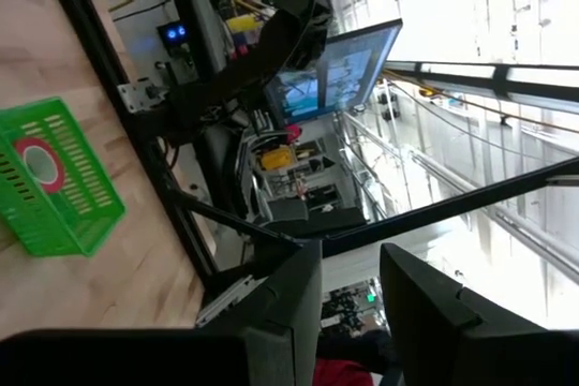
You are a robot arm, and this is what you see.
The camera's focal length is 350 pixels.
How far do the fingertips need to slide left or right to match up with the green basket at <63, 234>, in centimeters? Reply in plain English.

Lining my fingers up with the green basket at <63, 234> takes a sideways move of 28.5 centimeters to the left.

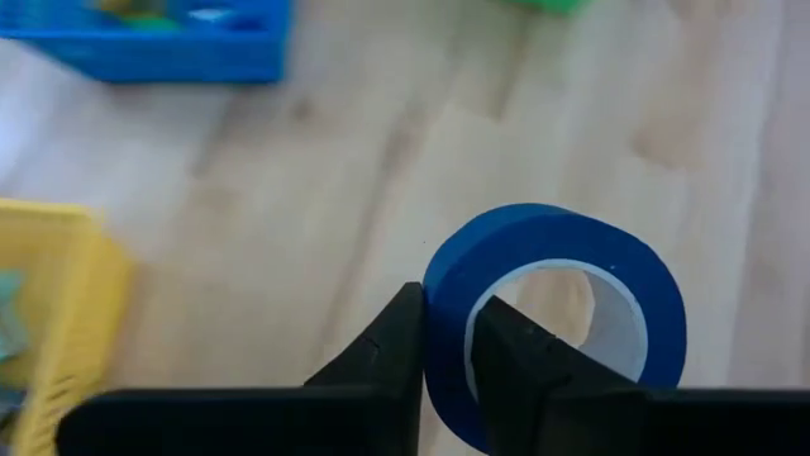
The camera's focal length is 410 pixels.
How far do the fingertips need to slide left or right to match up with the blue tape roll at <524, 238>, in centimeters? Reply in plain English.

Lining my fingers up with the blue tape roll at <524, 238> takes a sideways move of 1.7 centimeters to the right.

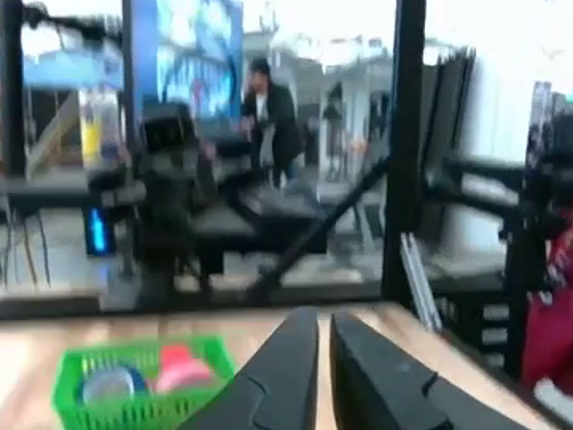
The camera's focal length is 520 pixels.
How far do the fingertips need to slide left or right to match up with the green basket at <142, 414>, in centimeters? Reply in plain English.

Lining my fingers up with the green basket at <142, 414> takes a sideways move of 12.6 centimeters to the left.

